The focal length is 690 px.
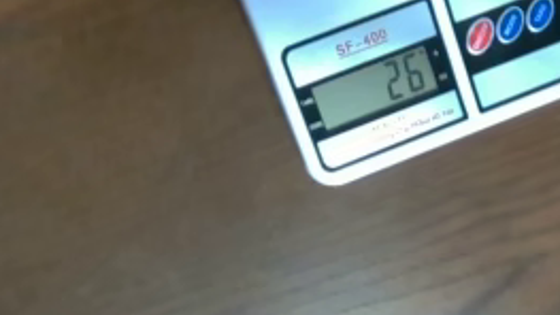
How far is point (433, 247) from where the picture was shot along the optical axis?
311mm

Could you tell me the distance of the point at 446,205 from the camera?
1.022ft

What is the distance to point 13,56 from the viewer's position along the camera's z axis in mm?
308

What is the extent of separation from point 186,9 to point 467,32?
0.121m

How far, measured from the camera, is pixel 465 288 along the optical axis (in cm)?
31.1

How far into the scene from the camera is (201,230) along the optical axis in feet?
1.012

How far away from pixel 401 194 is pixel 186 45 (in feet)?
0.377

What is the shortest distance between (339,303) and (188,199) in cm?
8.2

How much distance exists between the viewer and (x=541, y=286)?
312 millimetres

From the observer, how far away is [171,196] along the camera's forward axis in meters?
0.308

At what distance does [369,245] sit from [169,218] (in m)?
0.090

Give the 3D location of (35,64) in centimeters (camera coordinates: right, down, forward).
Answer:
(-10.3, -3.8, 30.8)

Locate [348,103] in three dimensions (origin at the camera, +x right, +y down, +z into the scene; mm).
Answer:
(29, -22, 293)

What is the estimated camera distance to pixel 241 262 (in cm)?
30.8

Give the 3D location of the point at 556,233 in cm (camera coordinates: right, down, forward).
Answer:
(13.0, 3.5, 31.3)

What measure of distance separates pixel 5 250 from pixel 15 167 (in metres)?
0.036

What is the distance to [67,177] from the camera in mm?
307
